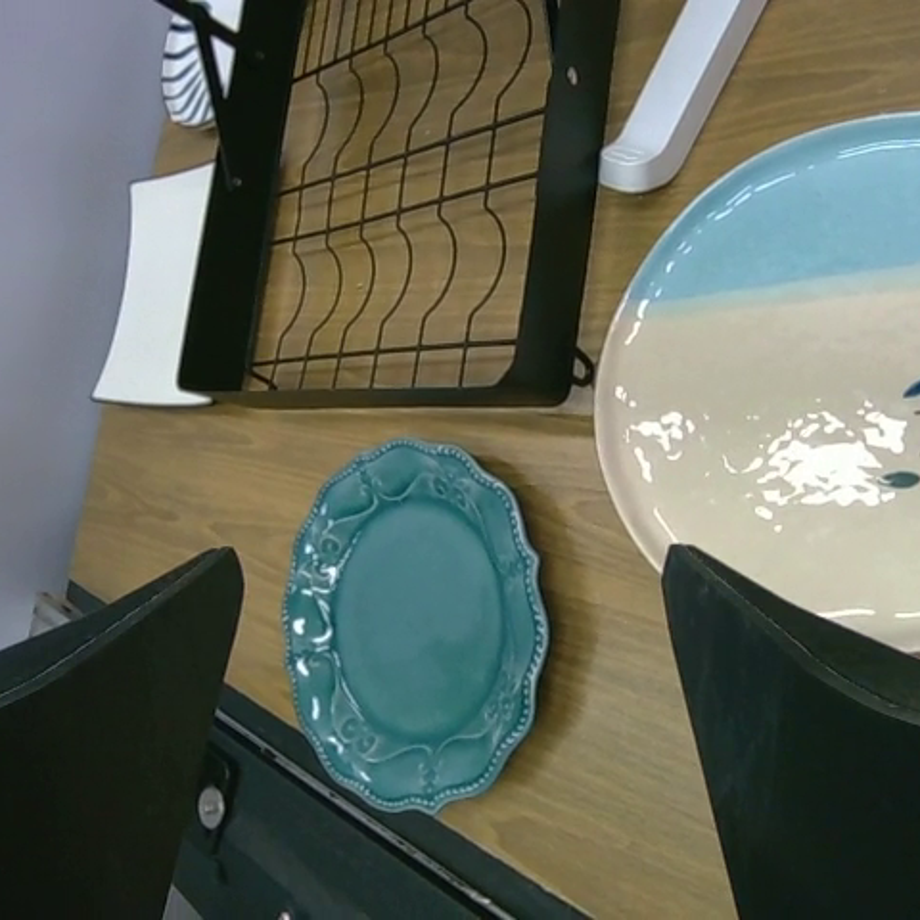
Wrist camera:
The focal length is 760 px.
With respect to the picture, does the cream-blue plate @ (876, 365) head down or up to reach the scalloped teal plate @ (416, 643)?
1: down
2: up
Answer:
1
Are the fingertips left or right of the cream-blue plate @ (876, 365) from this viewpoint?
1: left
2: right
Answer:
1
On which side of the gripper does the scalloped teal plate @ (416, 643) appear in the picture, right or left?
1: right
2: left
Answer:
2
